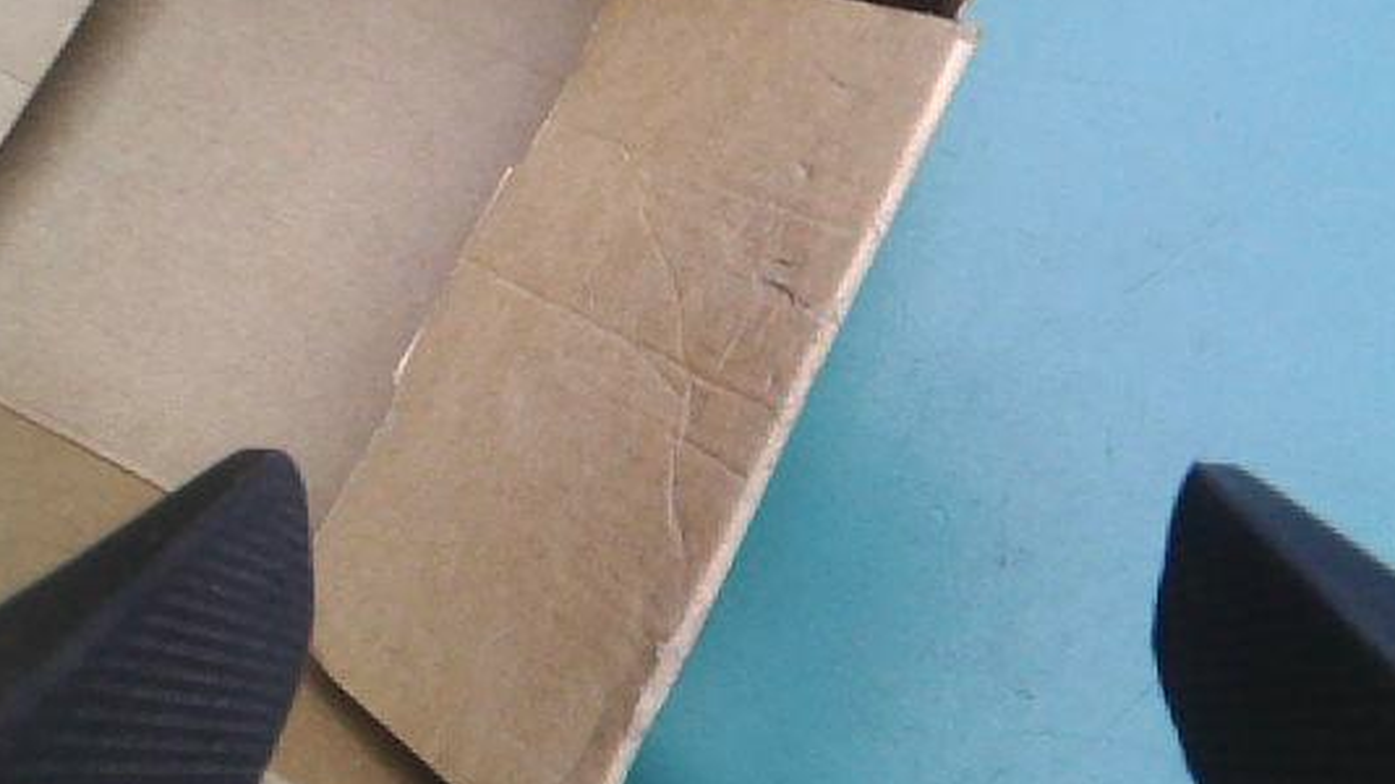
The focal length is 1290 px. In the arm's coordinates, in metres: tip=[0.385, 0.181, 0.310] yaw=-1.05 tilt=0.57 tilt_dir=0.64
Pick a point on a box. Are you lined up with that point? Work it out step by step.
Box: at (233, 113)
Going straight down, the gripper lands at: (786, 497)
Offset right in the image ≈ -0.156 m
Offset up in the image ≈ 0.103 m
Image right, in the arm's axes = (cos(yaw), sin(yaw)) = (cos(-1.05), sin(-1.05)) = (0.498, -0.867)
Image up, in the arm's axes = (-sin(yaw), cos(yaw)) = (0.867, 0.498)
Move = offset right * image right + offset up * image up = -0.156 * (0.498, -0.867) + 0.103 * (0.867, 0.498) = (0.012, 0.187) m
Target = tip + move = (0.385, 0.181) + (0.012, 0.187) = (0.397, 0.368) m
Length of the move = sqrt(0.012^2 + 0.187^2) = 0.187 m
Lined up (within 0.02 m)? 0.187 >= 0.02, so no
